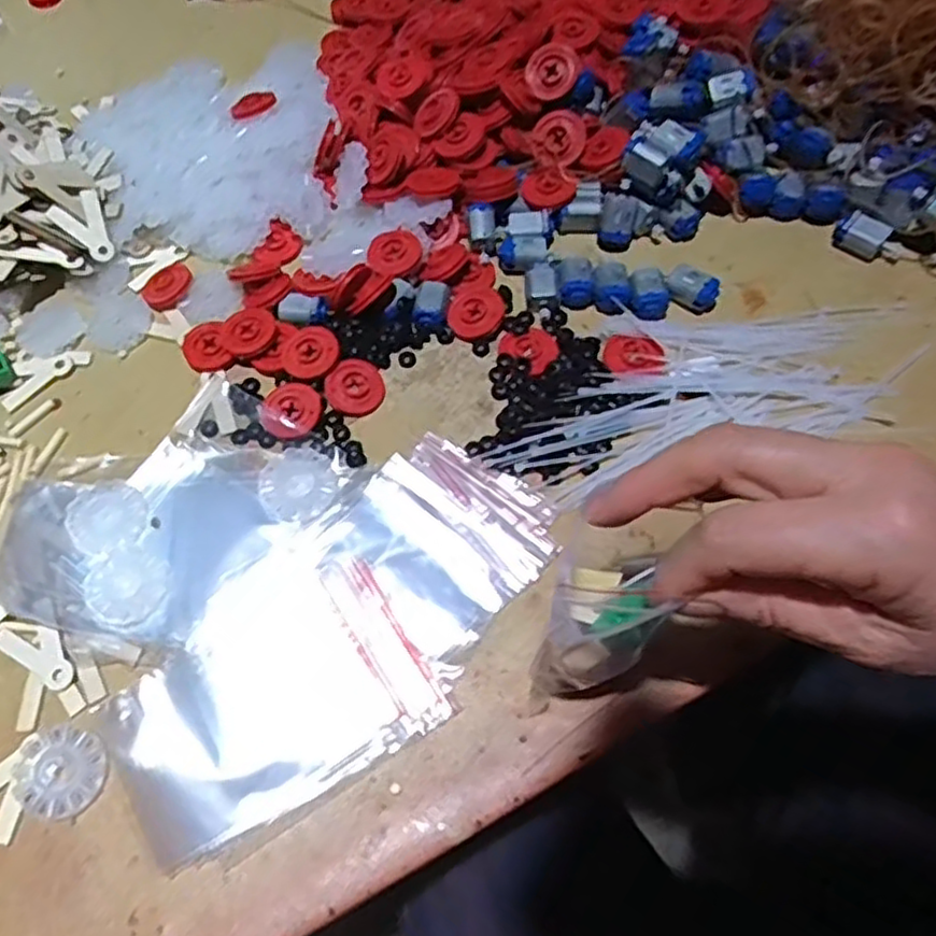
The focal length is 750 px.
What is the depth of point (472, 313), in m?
0.428
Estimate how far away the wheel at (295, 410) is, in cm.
40.9
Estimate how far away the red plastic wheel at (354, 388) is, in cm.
42.0
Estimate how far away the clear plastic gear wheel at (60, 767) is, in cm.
33.6
